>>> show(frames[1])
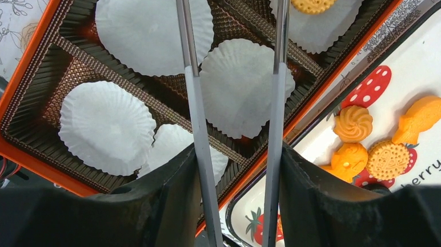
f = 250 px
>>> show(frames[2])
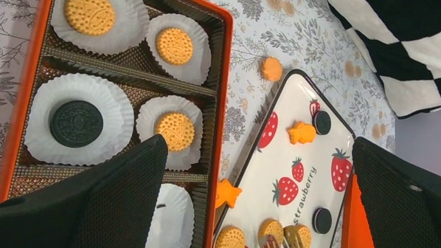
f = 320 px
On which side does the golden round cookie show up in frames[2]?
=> left
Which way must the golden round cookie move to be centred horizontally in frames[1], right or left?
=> left
